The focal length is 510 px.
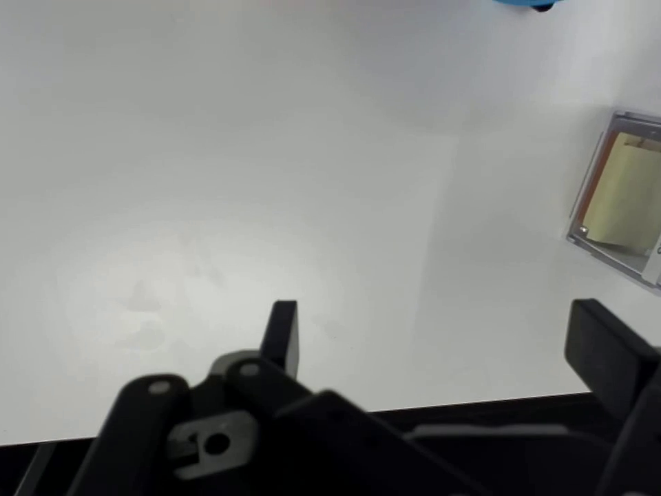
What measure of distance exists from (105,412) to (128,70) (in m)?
0.258

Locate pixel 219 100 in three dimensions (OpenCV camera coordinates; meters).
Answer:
(-0.071, -0.095, 0.326)

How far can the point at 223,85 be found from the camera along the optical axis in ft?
1.059

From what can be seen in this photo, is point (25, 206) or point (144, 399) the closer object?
point (144, 399)

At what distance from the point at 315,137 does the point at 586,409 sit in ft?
1.356

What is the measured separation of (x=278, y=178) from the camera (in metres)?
0.354

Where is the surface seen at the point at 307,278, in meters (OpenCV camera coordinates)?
(-0.018, 0.024, 0.390)

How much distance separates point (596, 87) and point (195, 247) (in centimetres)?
32.5

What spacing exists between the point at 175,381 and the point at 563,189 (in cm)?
38.5

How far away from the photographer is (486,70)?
359 millimetres

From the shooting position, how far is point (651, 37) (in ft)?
1.246

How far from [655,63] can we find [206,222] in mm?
364

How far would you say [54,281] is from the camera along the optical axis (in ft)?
1.141

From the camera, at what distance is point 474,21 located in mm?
343

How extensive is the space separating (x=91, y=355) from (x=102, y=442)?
0.318m

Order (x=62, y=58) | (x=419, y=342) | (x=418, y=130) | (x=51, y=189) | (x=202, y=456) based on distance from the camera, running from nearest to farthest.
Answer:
1. (x=202, y=456)
2. (x=62, y=58)
3. (x=51, y=189)
4. (x=418, y=130)
5. (x=419, y=342)

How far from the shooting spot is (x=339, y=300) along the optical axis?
404 millimetres

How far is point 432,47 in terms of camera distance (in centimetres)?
34.4

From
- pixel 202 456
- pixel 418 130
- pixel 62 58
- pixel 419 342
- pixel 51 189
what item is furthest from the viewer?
pixel 419 342

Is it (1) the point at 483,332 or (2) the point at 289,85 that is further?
(1) the point at 483,332

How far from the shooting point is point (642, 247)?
406mm

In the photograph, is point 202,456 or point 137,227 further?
point 137,227

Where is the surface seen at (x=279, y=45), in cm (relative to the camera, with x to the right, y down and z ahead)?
(-3.2, -12.8, 32.1)
